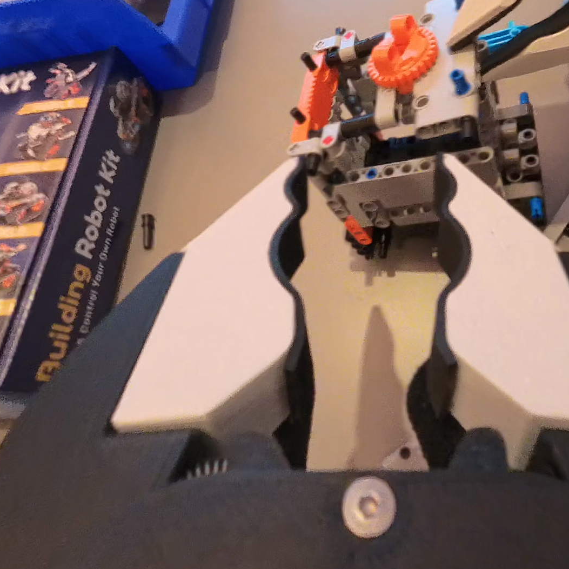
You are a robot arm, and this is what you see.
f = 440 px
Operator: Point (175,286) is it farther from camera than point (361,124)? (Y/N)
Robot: N
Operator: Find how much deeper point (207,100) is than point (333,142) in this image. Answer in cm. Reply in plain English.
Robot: By about 17.7 centimetres.
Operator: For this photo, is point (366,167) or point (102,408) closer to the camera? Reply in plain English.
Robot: Point (102,408) is nearer the lens.
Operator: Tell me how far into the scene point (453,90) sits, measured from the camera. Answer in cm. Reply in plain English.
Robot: Roughly 13.8 centimetres.
